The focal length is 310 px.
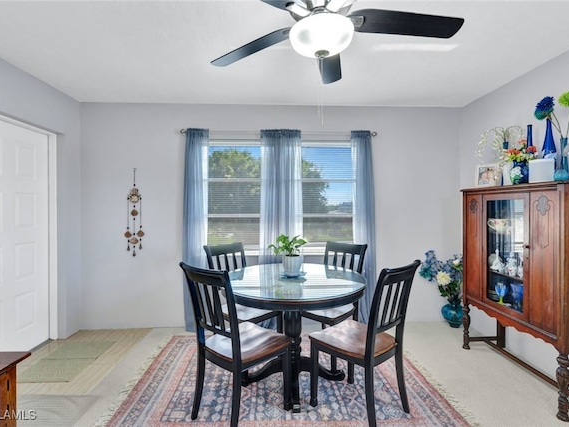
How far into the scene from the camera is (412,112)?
362 cm

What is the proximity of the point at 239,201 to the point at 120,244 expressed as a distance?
4.64 feet

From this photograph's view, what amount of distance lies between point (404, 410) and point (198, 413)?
53.9 inches

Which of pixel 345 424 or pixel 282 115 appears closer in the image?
pixel 345 424

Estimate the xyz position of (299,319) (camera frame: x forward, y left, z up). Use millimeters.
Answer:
(2218, -108, -758)

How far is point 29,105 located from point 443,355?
14.3 feet

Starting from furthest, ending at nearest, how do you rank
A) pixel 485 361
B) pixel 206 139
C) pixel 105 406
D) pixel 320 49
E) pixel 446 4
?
1. pixel 206 139
2. pixel 485 361
3. pixel 105 406
4. pixel 446 4
5. pixel 320 49

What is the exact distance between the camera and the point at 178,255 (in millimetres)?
3537

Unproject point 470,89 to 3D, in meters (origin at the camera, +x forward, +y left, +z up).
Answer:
(3.10, -1.87, 1.25)

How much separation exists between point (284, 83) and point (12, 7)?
1.95 m

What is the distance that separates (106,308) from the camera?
3505 mm

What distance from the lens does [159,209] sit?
352 centimetres

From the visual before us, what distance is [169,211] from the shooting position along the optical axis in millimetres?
3526

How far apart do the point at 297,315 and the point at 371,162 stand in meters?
2.08

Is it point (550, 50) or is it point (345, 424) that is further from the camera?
point (550, 50)

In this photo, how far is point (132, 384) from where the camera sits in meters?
2.42

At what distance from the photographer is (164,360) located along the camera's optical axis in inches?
110

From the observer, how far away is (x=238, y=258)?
3526mm

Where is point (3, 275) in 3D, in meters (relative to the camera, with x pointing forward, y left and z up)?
(2.73, 2.46, -0.54)

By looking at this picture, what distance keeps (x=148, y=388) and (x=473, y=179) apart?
3744mm

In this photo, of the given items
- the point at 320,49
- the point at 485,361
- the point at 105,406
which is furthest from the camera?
the point at 485,361

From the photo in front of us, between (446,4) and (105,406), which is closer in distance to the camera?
(446,4)

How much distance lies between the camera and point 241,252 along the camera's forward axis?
3.17 metres
